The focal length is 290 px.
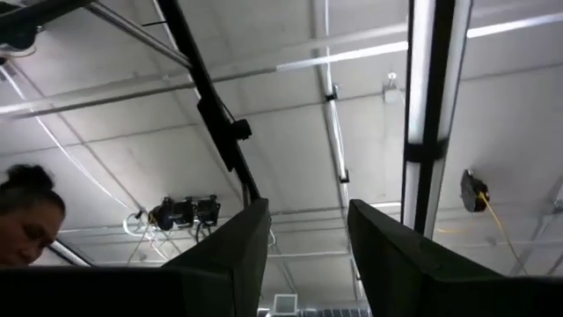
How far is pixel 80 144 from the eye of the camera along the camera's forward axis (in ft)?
7.61

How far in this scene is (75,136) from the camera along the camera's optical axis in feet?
7.41

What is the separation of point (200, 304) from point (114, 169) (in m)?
2.88

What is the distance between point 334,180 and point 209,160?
1074 mm

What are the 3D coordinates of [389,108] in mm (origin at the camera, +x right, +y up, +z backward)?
(740, 352, -1971)

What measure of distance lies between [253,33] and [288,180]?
4.150ft

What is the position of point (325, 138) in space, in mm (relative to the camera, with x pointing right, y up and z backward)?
(331, 159, -2180)

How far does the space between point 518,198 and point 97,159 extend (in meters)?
3.55

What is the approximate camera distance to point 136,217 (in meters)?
2.90

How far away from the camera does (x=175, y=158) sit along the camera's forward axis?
2386mm

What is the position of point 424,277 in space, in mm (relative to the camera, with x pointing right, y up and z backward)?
(30, -25, -60)

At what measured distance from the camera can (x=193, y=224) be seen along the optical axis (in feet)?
9.80

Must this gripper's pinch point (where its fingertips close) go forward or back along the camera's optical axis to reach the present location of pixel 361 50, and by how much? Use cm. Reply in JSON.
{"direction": "forward", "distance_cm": 158.7}

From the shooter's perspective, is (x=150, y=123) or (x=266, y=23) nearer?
(x=266, y=23)

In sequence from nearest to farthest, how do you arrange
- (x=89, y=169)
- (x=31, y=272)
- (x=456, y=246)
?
(x=31, y=272)
(x=89, y=169)
(x=456, y=246)

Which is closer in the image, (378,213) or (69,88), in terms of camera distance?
(378,213)

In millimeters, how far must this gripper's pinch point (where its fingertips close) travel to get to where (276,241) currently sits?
3082

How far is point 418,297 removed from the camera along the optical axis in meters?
0.06

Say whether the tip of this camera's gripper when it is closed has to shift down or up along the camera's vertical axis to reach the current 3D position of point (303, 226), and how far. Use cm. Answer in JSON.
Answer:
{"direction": "down", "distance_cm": 66.3}

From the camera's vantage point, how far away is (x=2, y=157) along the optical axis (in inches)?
96.51

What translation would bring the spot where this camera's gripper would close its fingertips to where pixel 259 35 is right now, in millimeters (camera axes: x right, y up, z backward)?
(-152, 761, -1596)

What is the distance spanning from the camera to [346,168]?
236.3 cm

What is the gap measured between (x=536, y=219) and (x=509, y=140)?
3.384 ft

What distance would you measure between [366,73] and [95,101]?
1.86 meters

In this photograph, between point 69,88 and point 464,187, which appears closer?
point 69,88

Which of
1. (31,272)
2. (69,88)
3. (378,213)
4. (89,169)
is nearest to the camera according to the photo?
(31,272)

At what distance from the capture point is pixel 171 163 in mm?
2425
